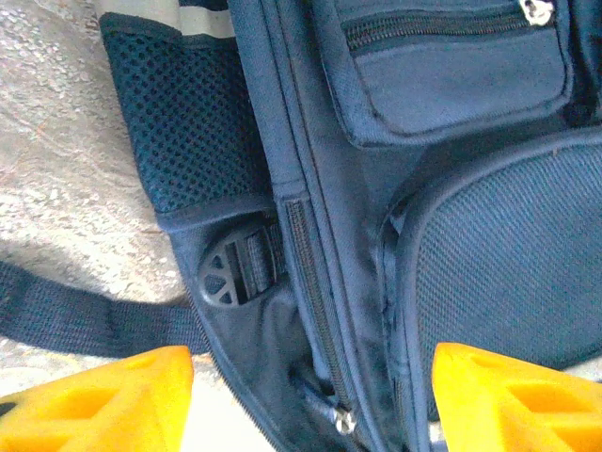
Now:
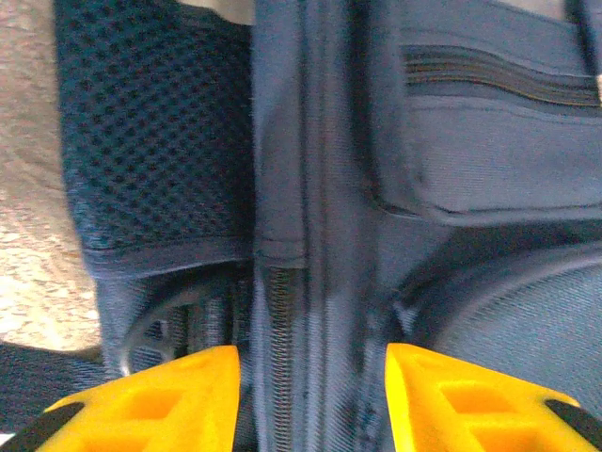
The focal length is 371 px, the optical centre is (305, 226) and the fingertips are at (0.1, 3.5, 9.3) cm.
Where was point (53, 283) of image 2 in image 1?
[140, 254]
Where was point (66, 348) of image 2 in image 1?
[158, 300]
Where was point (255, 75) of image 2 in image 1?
[244, 72]
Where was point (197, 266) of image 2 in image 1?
[235, 216]
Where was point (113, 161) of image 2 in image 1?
[166, 151]
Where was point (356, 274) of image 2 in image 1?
[352, 199]
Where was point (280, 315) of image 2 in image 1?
[299, 237]
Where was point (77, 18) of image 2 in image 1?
[126, 65]
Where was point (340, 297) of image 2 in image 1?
[341, 218]
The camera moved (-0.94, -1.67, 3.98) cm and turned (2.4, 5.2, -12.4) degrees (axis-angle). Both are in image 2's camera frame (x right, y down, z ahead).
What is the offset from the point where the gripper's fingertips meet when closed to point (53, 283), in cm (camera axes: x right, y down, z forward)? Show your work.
Match in image 1: (140, 254)
Lens distortion: small
Corrected for the turn = (140, 254) rotated by (-2.4, -5.2, 12.4) degrees = (94, 230)
Parallax in y = 230 - 283 = -53 px
Pixels from centre = 230 - 226 = 4 px
Depth = (focal length * move down - pixels from centre * move ahead) / parallax = (371 * (-1.67) - 4 * 3.98) / (-53) = (-619.57 - 15.92) / (-53) = -635.49 / (-53) = 12.0 cm
Right of the camera: about -8.3 cm
Down from the camera: about 1.9 cm
From the fingertips = (right, down, depth) - fingertips = (-8.3, 1.9, 12.0) - (0.1, 3.5, 9.3) = (-8.4, -1.6, 2.7) cm
Between the fingers? no
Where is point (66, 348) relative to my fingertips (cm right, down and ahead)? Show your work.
Match in image 1: (158, 300)
Lens distortion: small
Corrected for the turn = (158, 300) rotated by (-2.4, -5.2, 12.4) degrees = (101, 281)
Parallax in y = 281 - 348 = -67 px
Pixels from centre = 281 - 226 = 55 px
Depth = (focal length * move down - pixels from centre * move ahead) / parallax = (371 * (-1.67) - 55 * 3.98) / (-67) = (-619.57 - 218.9) / (-67) = -838.47 / (-67) = 12.5 cm
Right of the camera: about -8.2 cm
Down from the camera: about 4.2 cm
From the fingertips = (right, down, depth) - fingertips = (-8.2, 4.2, 12.5) - (0.1, 3.5, 9.3) = (-8.3, 0.7, 3.2) cm
Between the fingers? no
